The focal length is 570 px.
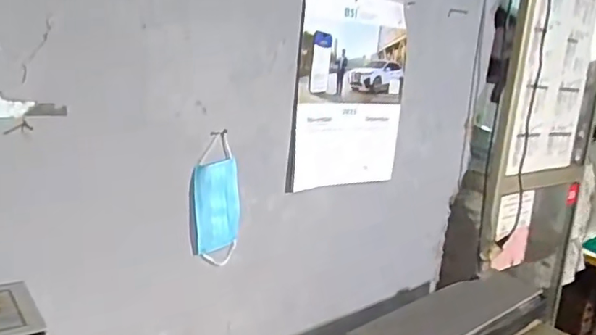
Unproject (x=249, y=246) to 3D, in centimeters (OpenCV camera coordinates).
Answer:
(-10.1, 16.4, 118.1)

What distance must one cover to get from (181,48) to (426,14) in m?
0.710

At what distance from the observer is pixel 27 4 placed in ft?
2.626

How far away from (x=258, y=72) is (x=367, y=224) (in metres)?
0.630

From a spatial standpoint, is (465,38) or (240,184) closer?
(240,184)

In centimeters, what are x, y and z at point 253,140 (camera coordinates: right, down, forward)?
(-8.7, -5.4, 111.8)

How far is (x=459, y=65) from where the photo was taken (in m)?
1.536

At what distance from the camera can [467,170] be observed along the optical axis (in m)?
1.646

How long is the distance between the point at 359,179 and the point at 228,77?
16.61 inches

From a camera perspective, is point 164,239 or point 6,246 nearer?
point 6,246

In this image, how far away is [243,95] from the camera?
1072 mm

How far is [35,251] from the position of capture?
870 mm

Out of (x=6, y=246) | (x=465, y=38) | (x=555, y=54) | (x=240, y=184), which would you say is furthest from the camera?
(x=555, y=54)

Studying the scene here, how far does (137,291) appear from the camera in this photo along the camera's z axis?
999 millimetres

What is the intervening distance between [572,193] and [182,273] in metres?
1.560

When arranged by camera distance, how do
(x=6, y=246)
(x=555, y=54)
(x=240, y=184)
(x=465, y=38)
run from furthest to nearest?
(x=555, y=54), (x=465, y=38), (x=240, y=184), (x=6, y=246)

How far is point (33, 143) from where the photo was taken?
85.2 centimetres

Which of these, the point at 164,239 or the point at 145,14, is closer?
the point at 145,14

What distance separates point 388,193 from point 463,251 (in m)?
0.321

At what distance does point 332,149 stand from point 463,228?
0.631m

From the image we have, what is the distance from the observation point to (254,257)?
121.1 cm

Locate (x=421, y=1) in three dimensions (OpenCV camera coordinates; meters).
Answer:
(0.307, -0.413, 1.387)

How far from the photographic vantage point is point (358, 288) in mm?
1626
